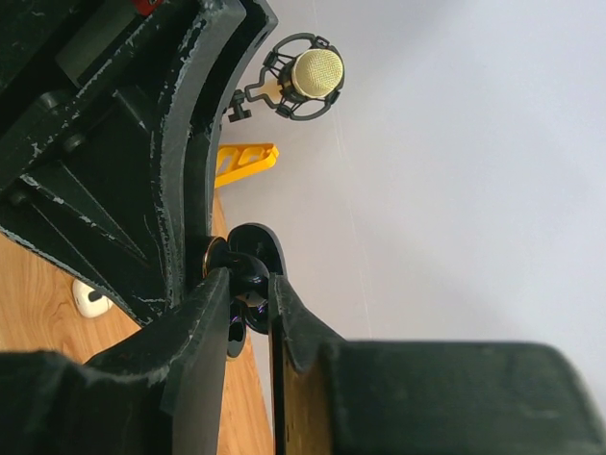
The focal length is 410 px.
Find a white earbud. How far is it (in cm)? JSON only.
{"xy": [89, 301], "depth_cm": 48.1}
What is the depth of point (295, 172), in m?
0.662
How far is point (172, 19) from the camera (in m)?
0.096
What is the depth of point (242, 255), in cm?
15.5
